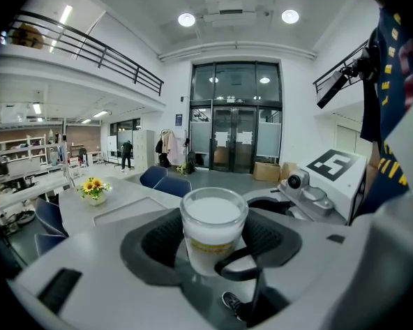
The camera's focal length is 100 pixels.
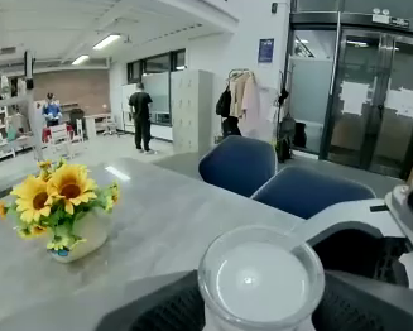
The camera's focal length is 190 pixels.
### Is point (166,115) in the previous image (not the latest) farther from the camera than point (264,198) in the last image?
yes

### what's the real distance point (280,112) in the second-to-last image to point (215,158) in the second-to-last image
3.07 meters

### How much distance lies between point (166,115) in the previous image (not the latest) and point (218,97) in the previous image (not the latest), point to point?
2.15 meters

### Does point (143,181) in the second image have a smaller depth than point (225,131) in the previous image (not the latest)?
yes

